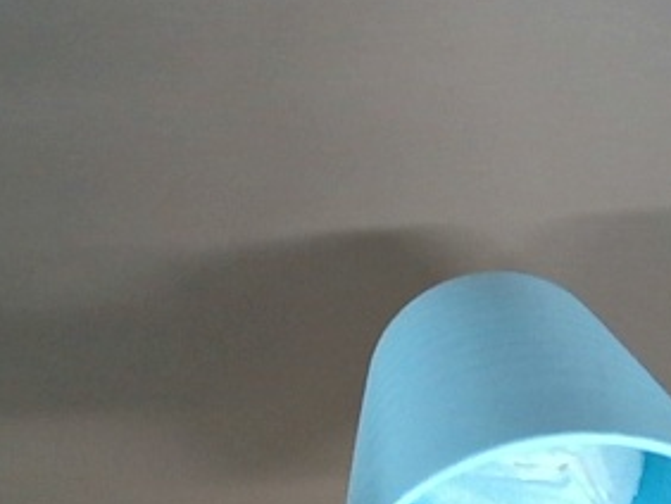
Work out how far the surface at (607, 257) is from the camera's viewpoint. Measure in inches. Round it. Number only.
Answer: 10
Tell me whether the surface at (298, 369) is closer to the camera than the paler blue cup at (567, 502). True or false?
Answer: false
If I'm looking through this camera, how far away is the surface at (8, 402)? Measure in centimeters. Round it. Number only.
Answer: 29
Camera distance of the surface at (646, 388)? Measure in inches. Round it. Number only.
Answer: 7
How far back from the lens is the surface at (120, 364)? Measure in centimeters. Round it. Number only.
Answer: 28
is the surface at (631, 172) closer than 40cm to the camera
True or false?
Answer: true
